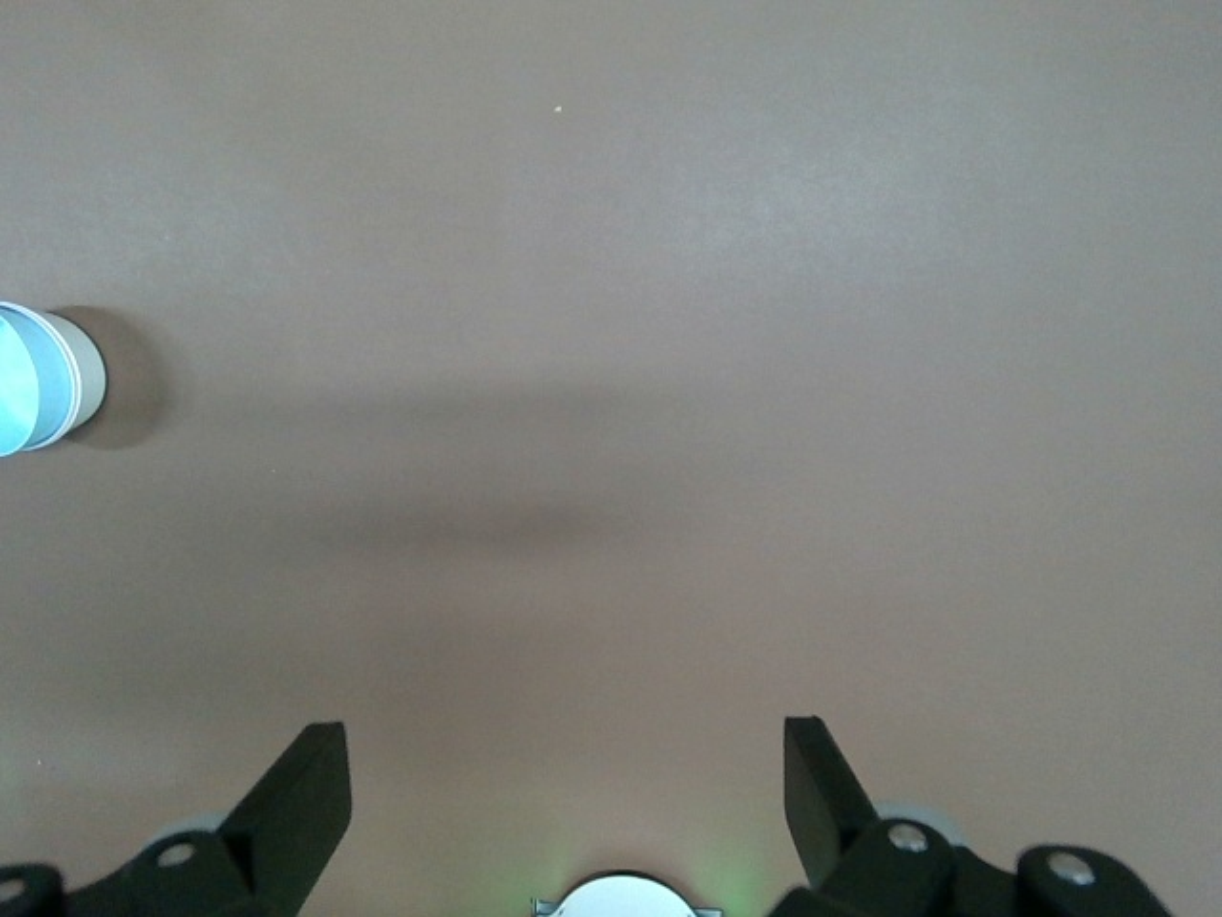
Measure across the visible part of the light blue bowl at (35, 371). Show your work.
True size ≈ 9.2 cm
Edge pixels: (38, 323), (38, 444)
Size in the image = 444 − 323 = 121 px
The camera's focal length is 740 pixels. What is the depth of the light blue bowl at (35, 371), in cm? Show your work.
Depth = focal length × true size ÷ size in the image = 740 × 9.2 ÷ 121 = 56.3 cm
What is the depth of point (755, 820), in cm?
68.8
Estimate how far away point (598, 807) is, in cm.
69.6
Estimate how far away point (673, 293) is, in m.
0.58
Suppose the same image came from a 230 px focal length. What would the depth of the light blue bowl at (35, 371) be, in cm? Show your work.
Depth = focal length × true size ÷ size in the image = 230 × 9.2 ÷ 121 = 17.5 cm
